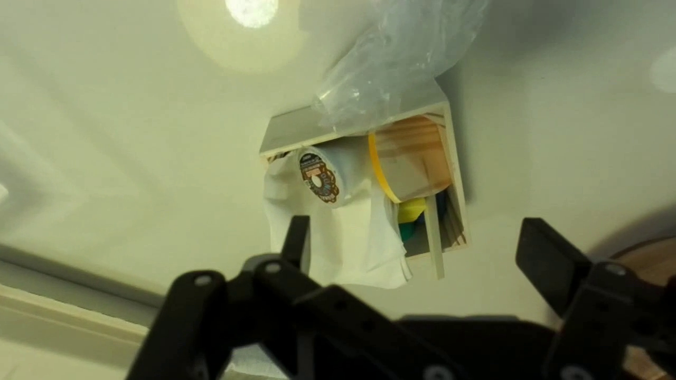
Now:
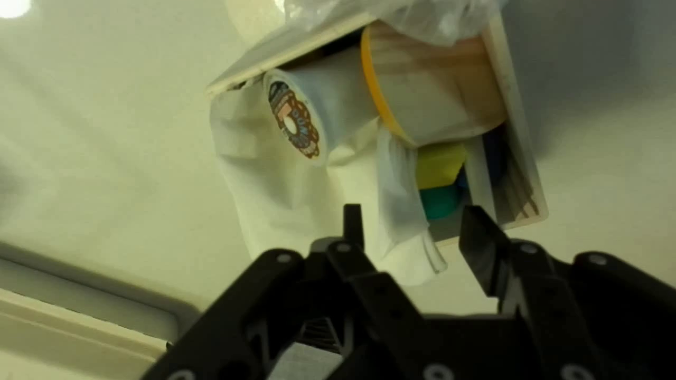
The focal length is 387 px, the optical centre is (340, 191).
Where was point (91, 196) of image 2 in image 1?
[112, 211]
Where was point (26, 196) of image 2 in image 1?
[48, 207]
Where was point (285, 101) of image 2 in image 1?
[317, 167]
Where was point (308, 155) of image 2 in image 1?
[325, 200]
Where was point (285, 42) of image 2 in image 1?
[314, 124]
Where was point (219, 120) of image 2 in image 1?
[269, 175]
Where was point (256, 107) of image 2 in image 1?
[290, 166]
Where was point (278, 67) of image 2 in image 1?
[313, 145]
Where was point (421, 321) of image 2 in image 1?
on the gripper
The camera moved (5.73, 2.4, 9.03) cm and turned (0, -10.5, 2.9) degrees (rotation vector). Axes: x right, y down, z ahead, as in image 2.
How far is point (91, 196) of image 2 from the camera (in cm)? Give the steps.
Same point in image 1: (112, 211)
Lens distortion: small
Without the rotation = (112, 211) rotated by (0, 10.5, -2.9) degrees = (200, 218)
Disparity in x = 200 − 91 = 109 px
Pixels from centre = 200 − 340 = -140 px
Depth = (focal length × move right − pixels from centre × move ahead) / disparity = (387 × 5.73 − (-140) × 9.03) / 109 = (2217.51 − (-1264.2)) / 109 = 3481.71 / 109 = 31.9 cm
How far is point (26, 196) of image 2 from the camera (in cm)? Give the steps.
Same point in image 1: (48, 207)
Lens distortion: small
Without the rotation = (48, 207) rotated by (0, 10.5, -2.9) degrees = (148, 217)
Disparity in x = 148 − 26 = 122 px
Pixels from centre = 148 − 340 = -192 px
Depth = (focal length × move right − pixels from centre × move ahead) / disparity = (387 × 5.73 − (-192) × 9.03) / 122 = (2217.51 − (-1733.76)) / 122 = 3951.27 / 122 = 32.4 cm
